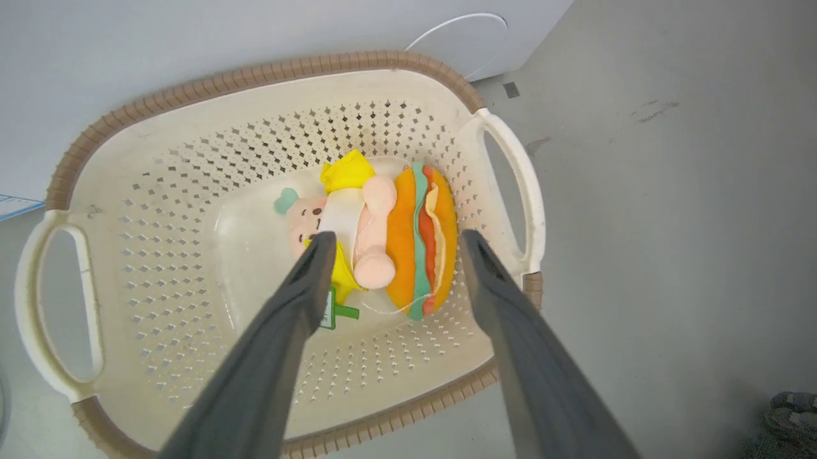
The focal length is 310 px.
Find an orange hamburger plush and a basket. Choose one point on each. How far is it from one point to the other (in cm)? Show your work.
Orange hamburger plush: pixel (421, 228), depth ≈ 26.8 cm
Basket: pixel (177, 169), depth ≈ 26.5 cm
Offset across the image ≈ 21.7 cm
Depth offset = 26.8 − 26.5 = 0.3 cm
Total distance = √(offset across the image² + depth offset²) = √(21.7² + 0.3²) = 21.7 cm
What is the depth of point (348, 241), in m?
0.267
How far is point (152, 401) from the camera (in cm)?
20.7
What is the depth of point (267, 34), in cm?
19.5
